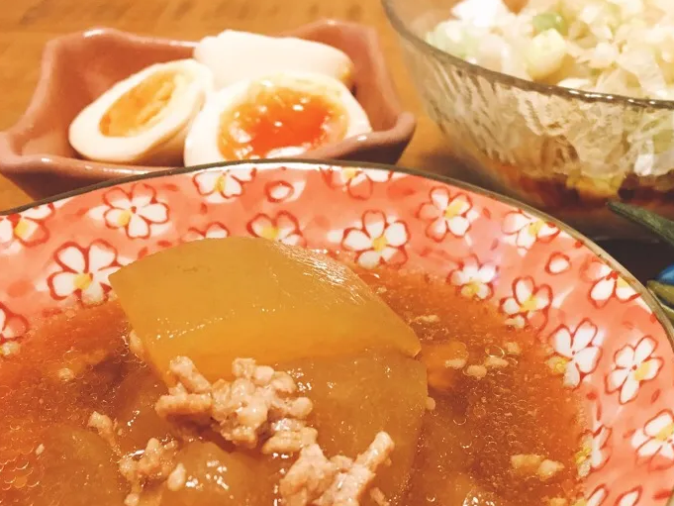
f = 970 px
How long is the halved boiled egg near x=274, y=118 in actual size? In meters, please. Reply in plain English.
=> Judging from the image, the halved boiled egg near x=274, y=118 is about 0.051 m long.
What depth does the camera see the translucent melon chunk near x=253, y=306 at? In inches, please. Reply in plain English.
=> The camera is separated from the translucent melon chunk near x=253, y=306 by 7.2 in.
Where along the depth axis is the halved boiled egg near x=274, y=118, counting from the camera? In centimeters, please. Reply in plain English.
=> Seen from the camera, the halved boiled egg near x=274, y=118 lies at a depth of 28.8 cm.
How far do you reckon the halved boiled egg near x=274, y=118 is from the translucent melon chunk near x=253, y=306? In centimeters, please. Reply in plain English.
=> Going straight from the halved boiled egg near x=274, y=118 to the translucent melon chunk near x=253, y=306 covers 12.2 cm.
